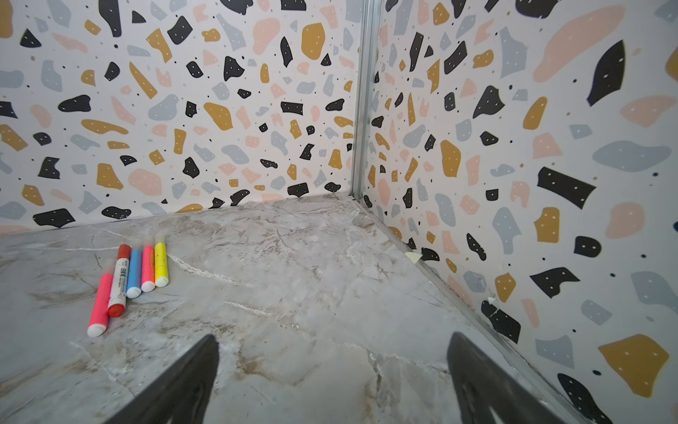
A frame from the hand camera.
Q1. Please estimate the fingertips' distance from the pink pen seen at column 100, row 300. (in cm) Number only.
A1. 36

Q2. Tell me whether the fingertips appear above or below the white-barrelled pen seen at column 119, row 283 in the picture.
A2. below

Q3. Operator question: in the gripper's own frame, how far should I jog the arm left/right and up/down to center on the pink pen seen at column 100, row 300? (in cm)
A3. 29 left and 14 down

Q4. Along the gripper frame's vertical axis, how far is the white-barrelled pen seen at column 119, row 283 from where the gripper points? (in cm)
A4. 14 down

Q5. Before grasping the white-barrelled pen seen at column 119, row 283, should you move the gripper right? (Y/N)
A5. N

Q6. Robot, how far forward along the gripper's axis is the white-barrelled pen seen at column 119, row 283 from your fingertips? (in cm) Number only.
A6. 19

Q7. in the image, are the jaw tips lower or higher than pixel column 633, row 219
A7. lower

